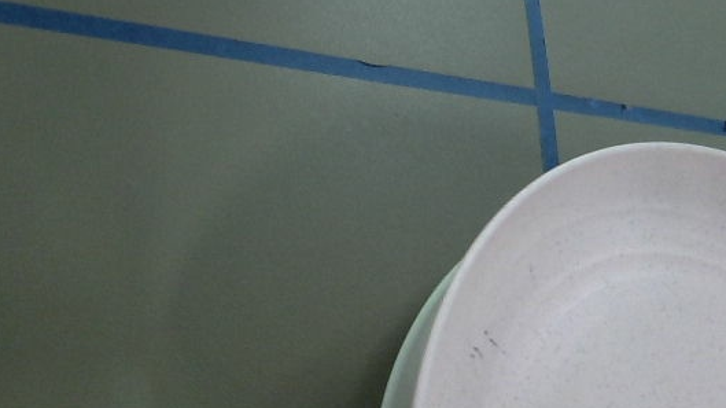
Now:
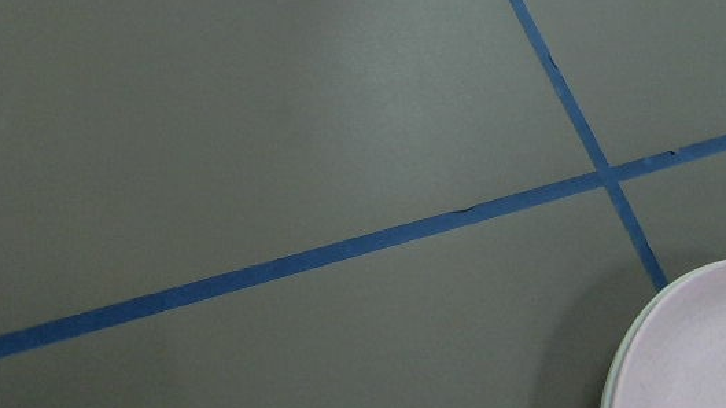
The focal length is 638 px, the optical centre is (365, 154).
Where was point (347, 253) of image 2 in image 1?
[219, 50]
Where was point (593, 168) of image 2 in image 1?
[532, 85]
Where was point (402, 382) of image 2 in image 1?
[220, 203]
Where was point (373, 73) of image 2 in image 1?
out of view
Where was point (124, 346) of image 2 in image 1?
out of view
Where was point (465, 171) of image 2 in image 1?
[390, 28]
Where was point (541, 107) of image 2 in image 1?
[500, 4]
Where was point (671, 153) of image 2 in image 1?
[623, 106]
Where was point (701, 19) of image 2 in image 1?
out of view
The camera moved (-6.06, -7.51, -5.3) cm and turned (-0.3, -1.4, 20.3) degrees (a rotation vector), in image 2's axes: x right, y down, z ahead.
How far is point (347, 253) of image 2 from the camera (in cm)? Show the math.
In image 1: (219, 50)
Lens distortion: small
Without the rotation = (219, 50) rotated by (0.3, 1.4, -20.3) degrees = (208, 101)
Disparity in y = 101 - 253 = -152 px
Pixels from centre = 101 - 154 = -53 px
Depth = (focal length * move down - pixels from centre * move ahead) / disparity = (638 * (-7.51) - (-53) * (-5.3)) / (-152) = (-4791.38 - 280.9) / (-152) = -5072.28 / (-152) = 33.4 cm
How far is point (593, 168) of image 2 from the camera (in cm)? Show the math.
In image 1: (532, 85)
Lens distortion: small
Without the rotation = (532, 85) rotated by (0.3, 1.4, -20.3) degrees = (513, 24)
Disparity in y = 24 - 168 = -144 px
Pixels from centre = 24 - 154 = -130 px
Depth = (focal length * move down - pixels from centre * move ahead) / disparity = (638 * (-7.51) - (-130) * (-5.3)) / (-144) = (-4791.38 - 689) / (-144) = -5480.38 / (-144) = 38.1 cm
